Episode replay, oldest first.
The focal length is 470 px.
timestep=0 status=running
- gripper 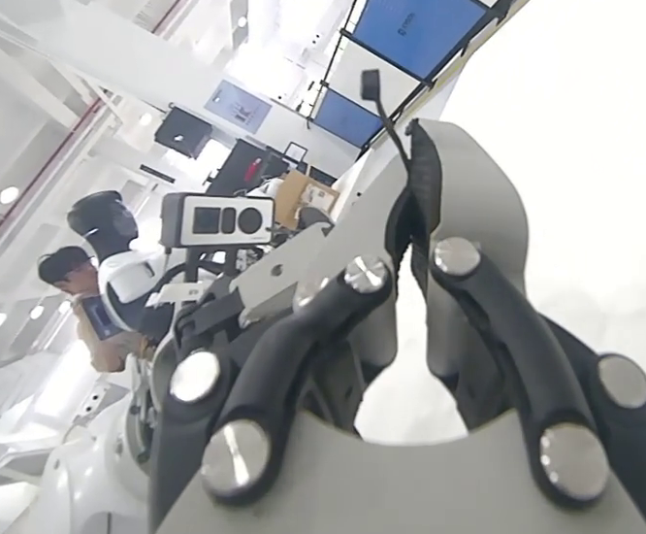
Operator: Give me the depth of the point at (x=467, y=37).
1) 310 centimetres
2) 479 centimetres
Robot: 1
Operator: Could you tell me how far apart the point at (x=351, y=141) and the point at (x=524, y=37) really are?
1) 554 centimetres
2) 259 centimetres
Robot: 1
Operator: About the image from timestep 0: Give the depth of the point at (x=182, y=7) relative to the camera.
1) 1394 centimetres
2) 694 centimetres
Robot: 2
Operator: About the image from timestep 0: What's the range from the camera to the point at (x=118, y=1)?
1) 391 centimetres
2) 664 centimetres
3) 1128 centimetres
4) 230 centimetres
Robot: 2
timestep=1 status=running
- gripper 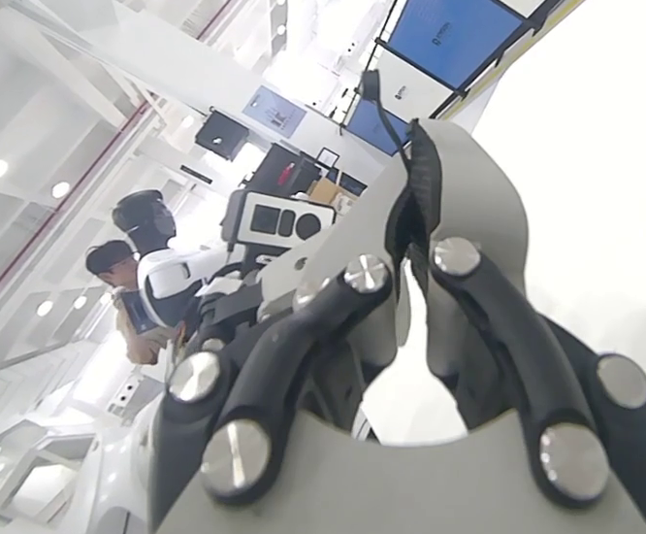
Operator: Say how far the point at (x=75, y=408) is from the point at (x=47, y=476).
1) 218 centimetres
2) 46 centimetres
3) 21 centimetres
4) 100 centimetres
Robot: 4
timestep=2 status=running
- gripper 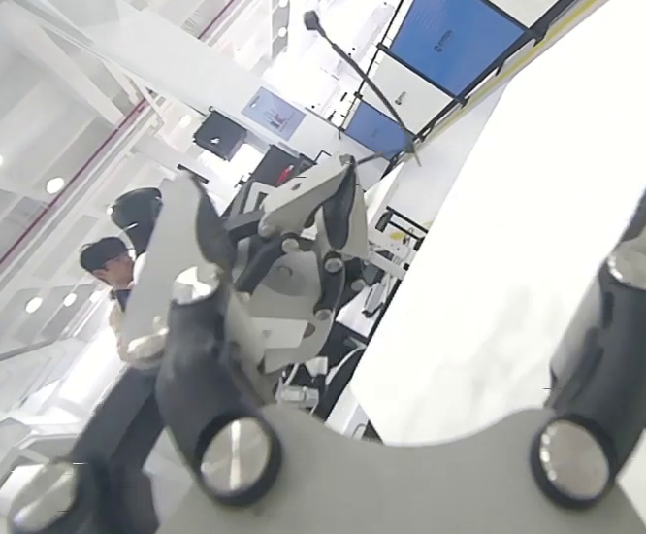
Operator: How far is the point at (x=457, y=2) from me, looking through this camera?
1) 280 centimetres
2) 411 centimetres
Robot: 1
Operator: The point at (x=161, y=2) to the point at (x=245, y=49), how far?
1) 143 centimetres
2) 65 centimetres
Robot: 1
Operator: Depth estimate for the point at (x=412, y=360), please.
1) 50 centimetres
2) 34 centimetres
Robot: 1
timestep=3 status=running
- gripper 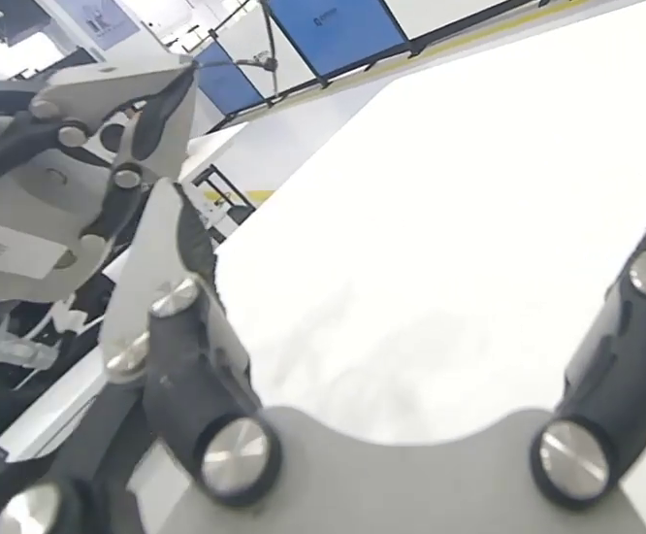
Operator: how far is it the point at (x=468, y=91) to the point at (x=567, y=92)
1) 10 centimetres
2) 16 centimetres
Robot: 2
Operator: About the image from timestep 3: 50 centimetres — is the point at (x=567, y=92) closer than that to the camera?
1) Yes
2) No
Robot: 1
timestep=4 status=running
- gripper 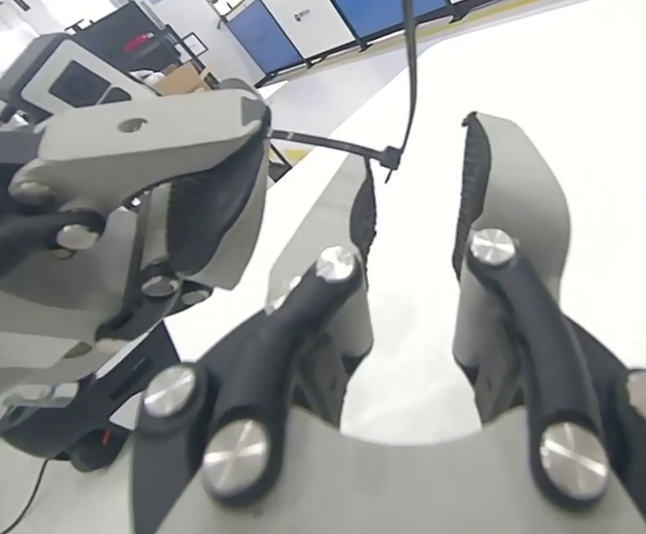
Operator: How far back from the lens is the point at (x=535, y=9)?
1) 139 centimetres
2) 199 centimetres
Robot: 2
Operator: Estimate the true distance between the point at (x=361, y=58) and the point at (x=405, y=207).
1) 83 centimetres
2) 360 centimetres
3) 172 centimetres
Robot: 2
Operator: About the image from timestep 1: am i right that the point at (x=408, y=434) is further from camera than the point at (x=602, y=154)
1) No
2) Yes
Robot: 2
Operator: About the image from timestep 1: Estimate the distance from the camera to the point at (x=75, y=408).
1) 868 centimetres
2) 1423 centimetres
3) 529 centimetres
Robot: 1
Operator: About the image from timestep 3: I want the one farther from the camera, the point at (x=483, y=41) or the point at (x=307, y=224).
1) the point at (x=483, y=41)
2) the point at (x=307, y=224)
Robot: 1
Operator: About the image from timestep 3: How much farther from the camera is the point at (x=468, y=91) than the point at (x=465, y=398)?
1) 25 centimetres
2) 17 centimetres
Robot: 1
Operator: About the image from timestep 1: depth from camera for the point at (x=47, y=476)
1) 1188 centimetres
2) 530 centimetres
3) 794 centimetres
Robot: 3
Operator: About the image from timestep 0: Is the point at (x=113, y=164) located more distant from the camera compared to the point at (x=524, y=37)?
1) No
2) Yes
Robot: 2
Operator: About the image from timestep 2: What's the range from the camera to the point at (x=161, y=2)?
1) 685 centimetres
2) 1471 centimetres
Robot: 1
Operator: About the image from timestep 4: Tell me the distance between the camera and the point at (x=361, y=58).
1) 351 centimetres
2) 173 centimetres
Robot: 1
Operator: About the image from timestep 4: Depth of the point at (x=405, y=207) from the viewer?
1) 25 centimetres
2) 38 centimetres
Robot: 2
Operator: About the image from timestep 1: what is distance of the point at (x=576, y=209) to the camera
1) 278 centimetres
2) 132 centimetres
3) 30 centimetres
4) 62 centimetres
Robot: 3
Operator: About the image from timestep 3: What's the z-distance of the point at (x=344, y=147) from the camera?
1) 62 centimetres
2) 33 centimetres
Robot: 1
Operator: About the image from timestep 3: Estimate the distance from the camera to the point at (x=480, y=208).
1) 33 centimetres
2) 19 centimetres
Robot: 1
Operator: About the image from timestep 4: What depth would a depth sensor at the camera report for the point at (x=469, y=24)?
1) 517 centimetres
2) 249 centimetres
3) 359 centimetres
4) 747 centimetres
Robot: 2
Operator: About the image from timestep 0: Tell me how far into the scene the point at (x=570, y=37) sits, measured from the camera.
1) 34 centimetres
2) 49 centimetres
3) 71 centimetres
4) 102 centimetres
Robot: 1
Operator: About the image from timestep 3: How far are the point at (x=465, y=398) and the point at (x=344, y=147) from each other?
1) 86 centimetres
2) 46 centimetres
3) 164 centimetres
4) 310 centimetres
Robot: 2
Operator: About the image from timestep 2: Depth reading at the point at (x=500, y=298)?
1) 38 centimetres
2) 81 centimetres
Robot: 1
